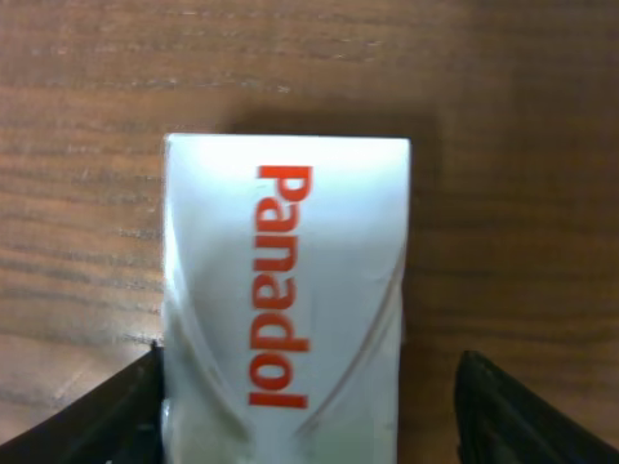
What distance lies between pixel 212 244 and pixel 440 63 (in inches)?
2.99

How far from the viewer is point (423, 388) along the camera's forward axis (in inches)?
4.20

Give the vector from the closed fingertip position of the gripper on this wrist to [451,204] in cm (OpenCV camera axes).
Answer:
(3.6, -4.2, 1.2)

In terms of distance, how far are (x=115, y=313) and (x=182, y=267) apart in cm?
4.5

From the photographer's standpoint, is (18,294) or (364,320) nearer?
(364,320)

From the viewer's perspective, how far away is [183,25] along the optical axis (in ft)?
0.370

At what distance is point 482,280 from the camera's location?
106 mm

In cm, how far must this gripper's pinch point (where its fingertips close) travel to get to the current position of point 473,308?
4.5

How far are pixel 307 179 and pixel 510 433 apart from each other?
0.184ft

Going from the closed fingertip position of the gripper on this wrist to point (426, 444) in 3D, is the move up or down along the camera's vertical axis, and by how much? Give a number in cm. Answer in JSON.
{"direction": "down", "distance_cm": 2.0}

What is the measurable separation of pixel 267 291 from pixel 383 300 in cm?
2.1

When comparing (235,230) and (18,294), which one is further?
(18,294)

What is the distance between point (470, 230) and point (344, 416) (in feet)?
0.190

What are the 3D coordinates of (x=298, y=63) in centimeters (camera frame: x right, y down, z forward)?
(-0.3, -4.5, 11.1)

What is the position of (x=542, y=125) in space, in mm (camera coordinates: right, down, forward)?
(60, -27, 106)

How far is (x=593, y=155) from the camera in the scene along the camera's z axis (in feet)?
0.346

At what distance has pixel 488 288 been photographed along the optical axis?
0.348 ft

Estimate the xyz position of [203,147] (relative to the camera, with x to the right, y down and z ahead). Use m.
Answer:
(-0.020, -0.016, 0.079)

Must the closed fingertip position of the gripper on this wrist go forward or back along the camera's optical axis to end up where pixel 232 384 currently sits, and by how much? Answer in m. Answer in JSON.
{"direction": "back", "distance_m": 0.018}

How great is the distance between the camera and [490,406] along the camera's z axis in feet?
0.252

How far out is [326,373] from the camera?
0.075m

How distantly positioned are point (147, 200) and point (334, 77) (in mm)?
59

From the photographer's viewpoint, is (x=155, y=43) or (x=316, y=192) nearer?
(x=316, y=192)

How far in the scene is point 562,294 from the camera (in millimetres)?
105

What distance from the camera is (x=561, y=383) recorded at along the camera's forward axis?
0.343 feet
